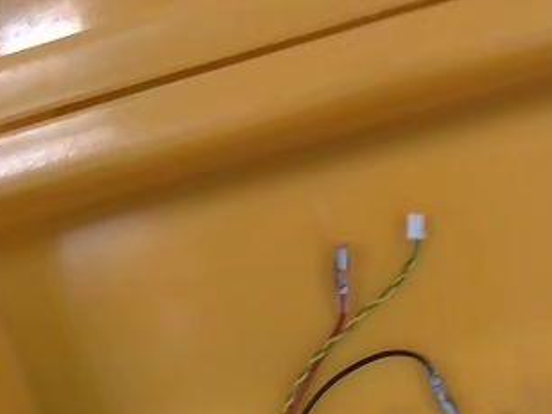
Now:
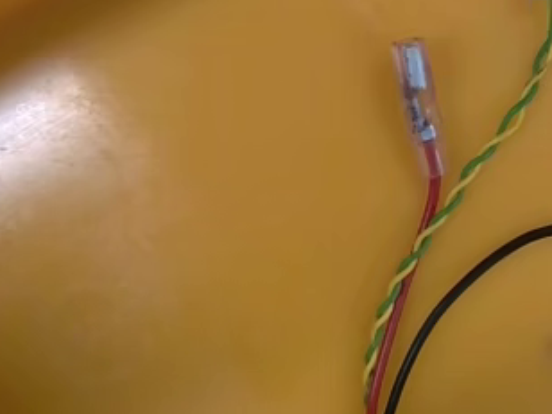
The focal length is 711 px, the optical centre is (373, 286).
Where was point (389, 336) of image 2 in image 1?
[303, 389]
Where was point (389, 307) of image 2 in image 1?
[306, 374]
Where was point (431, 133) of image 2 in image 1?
[344, 290]
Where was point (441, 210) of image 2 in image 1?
[343, 329]
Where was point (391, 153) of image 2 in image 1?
[323, 295]
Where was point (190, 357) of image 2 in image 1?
[193, 377]
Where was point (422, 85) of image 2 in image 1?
[343, 267]
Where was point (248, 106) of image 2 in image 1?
[256, 255]
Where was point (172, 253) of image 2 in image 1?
[198, 319]
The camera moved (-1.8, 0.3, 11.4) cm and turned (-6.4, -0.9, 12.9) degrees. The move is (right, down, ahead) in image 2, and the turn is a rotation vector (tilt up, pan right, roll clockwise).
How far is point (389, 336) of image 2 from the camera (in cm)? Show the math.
Same point in image 1: (303, 389)
Lens distortion: small
With the camera's turn undone = (303, 389) rotated by (6.4, 0.9, -12.9) degrees = (330, 321)
Disparity in x = 330 - 389 = -59 px
Pixels from centre = 330 - 373 = -43 px
Depth = (focal length * move right - pixels from centre * move ahead) / disparity = (711 * (-1.8) - (-43) * 11.4) / (-59) = (-1279.8 - (-490.2)) / (-59) = -789.6 / (-59) = 13.4 cm
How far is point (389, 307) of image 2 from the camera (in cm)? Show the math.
Same point in image 1: (306, 374)
Lens distortion: small
With the camera's turn undone = (306, 374) rotated by (6.4, 0.9, -12.9) degrees = (330, 306)
Disparity in x = 330 - 389 = -59 px
Pixels from centre = 330 - 373 = -43 px
Depth = (focal length * move right - pixels from centre * move ahead) / disparity = (711 * (-1.8) - (-43) * 11.4) / (-59) = (-1279.8 - (-490.2)) / (-59) = -789.6 / (-59) = 13.4 cm
